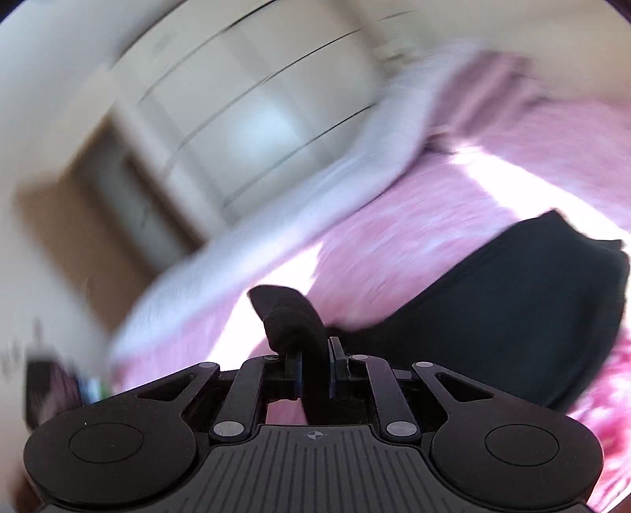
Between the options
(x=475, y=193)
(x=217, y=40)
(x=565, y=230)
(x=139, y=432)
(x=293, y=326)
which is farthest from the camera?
(x=217, y=40)

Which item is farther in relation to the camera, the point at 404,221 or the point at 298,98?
the point at 298,98

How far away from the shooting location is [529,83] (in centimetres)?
57.9

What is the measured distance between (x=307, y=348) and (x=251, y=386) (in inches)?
1.35

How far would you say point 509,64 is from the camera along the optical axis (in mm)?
559

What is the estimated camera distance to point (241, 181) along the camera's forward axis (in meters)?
2.156

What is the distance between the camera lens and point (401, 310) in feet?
1.030

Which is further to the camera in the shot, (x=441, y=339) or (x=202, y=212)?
(x=202, y=212)

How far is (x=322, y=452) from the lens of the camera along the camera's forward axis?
0.052 meters

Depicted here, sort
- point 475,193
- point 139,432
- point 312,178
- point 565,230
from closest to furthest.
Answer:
1. point 139,432
2. point 565,230
3. point 475,193
4. point 312,178

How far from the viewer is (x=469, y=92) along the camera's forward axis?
0.614 meters

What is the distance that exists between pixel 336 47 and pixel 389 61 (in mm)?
425

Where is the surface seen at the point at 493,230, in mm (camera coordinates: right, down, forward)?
(265, -67, 381)

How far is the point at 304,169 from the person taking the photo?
214.2 centimetres

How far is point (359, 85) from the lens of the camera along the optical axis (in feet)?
6.231

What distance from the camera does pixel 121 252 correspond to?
7.752 feet

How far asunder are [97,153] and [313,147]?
87.51 inches

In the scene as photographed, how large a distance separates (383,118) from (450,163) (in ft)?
0.905

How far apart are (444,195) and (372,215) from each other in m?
0.203

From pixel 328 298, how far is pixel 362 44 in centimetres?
222.0

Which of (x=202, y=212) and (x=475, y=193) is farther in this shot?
(x=202, y=212)

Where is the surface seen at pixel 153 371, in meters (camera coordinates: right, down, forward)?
(-0.521, 0.309, 0.817)

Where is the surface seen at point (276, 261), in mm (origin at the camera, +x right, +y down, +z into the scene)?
(-113, -43, 850)
